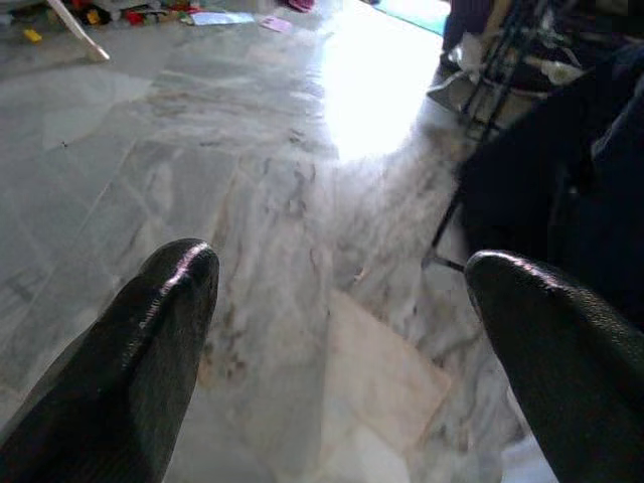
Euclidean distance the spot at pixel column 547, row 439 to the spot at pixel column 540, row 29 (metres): 1.14
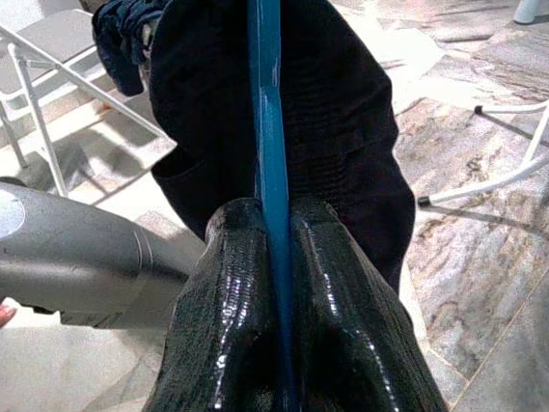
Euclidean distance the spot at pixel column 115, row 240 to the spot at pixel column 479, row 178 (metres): 1.08
